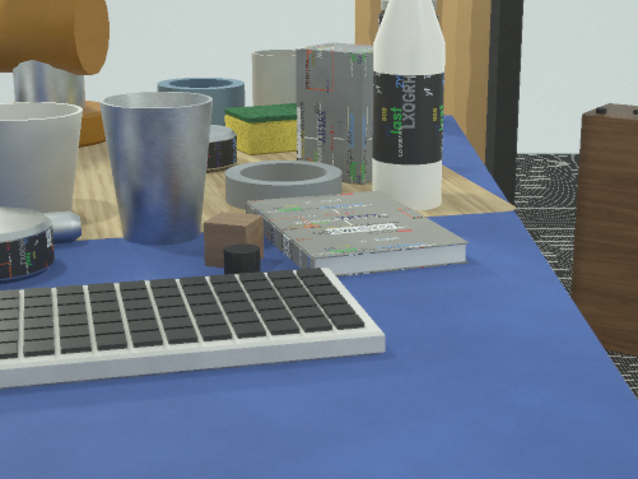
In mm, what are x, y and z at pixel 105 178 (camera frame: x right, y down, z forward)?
(-201, -57, 1096)

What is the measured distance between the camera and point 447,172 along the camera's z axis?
3.690 ft

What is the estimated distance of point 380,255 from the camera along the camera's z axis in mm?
807

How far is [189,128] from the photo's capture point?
852 millimetres

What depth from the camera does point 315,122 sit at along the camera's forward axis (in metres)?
1.085

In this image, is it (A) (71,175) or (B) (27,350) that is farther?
(A) (71,175)

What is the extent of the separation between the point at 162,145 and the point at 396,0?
24.1 centimetres

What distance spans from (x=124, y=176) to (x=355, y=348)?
0.290m

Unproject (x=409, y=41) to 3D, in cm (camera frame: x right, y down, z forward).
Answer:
(7.4, -16.2, 94.0)

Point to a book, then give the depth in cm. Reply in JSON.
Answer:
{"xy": [355, 233], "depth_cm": 84.9}

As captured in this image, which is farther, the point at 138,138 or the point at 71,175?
the point at 71,175

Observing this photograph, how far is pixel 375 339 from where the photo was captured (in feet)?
2.140

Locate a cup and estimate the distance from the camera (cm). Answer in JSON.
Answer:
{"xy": [158, 162], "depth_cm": 85.2}

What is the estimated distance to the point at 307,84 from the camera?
3.542 ft

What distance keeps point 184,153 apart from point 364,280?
17.3 cm

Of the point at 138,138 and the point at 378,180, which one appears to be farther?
the point at 378,180

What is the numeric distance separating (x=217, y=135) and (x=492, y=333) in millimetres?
500

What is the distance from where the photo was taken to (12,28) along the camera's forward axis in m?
1.211

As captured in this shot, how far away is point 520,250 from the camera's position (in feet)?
2.829
